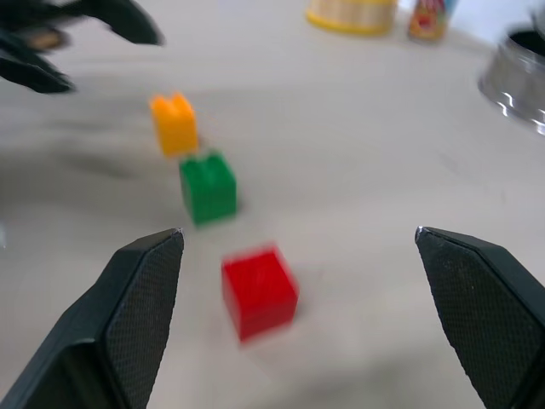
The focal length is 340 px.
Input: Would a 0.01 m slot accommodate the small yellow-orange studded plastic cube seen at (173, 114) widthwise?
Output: no
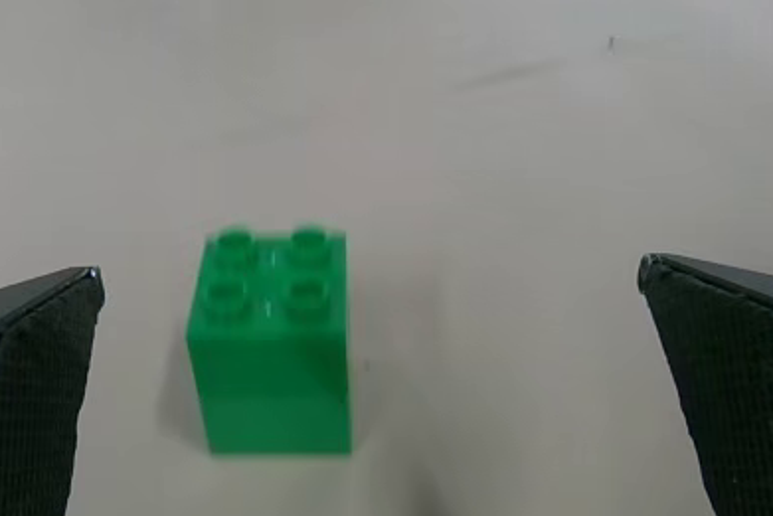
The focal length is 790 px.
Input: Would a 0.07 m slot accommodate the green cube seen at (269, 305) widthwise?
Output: yes
